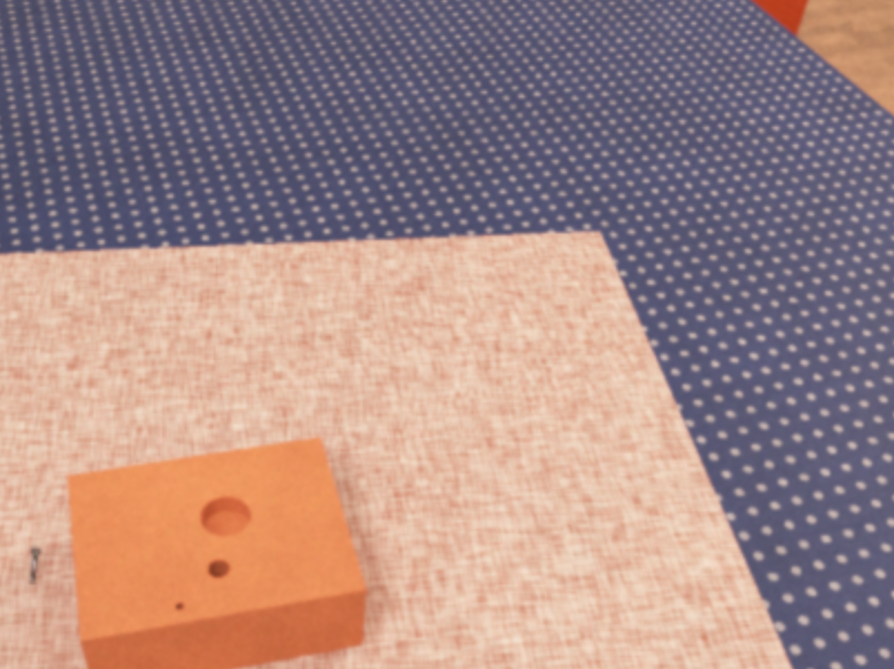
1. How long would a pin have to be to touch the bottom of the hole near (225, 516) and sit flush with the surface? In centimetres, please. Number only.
1.1
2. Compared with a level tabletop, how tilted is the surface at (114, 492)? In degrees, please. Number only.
0
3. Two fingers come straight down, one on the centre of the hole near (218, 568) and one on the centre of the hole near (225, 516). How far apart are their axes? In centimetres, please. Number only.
3.2
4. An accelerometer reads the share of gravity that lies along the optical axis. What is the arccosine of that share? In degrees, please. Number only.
49
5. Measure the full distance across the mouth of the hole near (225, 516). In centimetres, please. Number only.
2.5
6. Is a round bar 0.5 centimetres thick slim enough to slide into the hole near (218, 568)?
yes
